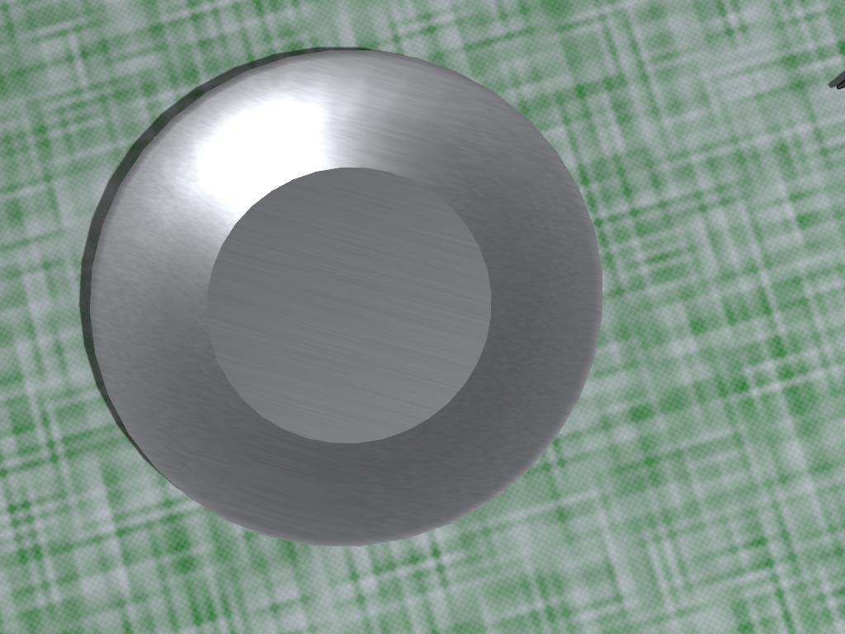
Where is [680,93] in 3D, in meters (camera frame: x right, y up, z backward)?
(0.094, 0.081, -0.820)

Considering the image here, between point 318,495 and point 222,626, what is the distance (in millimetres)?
56

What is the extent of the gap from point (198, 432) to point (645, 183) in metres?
0.183

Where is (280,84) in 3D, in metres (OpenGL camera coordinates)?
(-0.051, 0.083, -0.807)

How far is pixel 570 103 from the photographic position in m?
0.820

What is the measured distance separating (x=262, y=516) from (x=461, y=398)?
82 mm

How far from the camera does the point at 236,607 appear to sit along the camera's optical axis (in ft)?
2.557

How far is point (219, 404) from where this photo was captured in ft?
2.591

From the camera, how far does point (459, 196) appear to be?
2.648ft

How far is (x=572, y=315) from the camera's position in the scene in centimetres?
78.3

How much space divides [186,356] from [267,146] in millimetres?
81

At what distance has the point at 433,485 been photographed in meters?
0.772

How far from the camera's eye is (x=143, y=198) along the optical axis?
31.45 inches

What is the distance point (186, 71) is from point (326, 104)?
0.058 metres

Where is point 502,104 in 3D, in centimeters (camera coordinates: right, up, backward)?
(2.9, 7.5, -80.0)

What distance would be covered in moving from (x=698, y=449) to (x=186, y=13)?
0.811 ft

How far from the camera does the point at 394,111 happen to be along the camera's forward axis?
2.652 ft

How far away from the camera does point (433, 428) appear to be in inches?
30.96
